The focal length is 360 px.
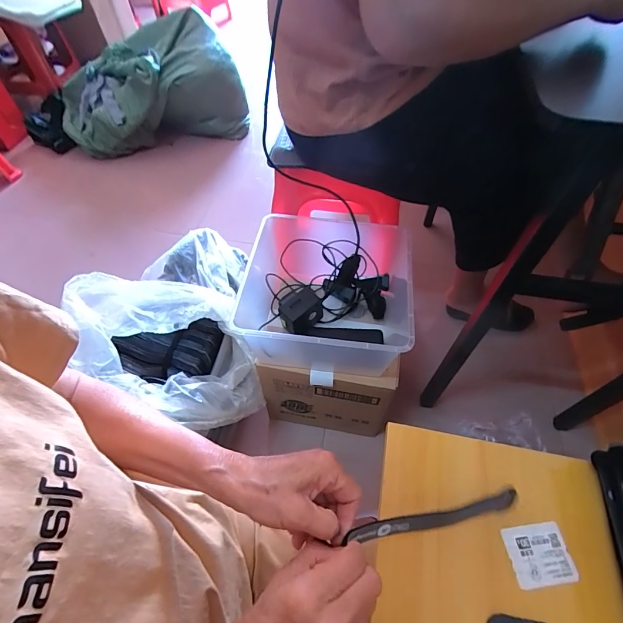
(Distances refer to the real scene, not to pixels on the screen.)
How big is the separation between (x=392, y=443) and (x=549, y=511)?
16.6 cm

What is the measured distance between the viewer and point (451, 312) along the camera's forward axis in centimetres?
114.0

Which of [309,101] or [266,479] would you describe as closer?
[266,479]

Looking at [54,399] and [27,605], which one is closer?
[27,605]

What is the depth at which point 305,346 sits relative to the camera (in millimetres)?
577

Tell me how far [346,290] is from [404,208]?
0.729 metres

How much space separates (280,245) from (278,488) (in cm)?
59.6

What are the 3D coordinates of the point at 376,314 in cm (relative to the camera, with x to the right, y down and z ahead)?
(14.2, 0.9, 76.2)

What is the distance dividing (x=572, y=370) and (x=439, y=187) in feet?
2.298

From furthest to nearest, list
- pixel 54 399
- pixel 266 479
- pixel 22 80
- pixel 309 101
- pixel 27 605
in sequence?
pixel 22 80
pixel 309 101
pixel 266 479
pixel 54 399
pixel 27 605

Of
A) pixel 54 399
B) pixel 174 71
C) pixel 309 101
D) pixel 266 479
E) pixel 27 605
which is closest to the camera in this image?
pixel 27 605

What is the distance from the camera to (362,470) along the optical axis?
0.864 metres

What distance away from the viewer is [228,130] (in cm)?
173.1

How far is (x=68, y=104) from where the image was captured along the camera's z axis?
1.800m

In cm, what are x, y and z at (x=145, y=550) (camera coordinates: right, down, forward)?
(-11.4, 16.5, 23.9)

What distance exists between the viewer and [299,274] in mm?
832

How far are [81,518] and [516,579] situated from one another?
14.28 inches

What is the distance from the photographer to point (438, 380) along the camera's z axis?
0.870 meters

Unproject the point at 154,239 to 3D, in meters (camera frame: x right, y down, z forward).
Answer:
(-0.876, -0.395, 2.048)

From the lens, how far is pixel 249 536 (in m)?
0.395

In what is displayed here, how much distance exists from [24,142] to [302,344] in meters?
1.921

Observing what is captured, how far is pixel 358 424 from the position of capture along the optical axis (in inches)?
32.72

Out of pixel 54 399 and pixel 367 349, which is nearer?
pixel 54 399
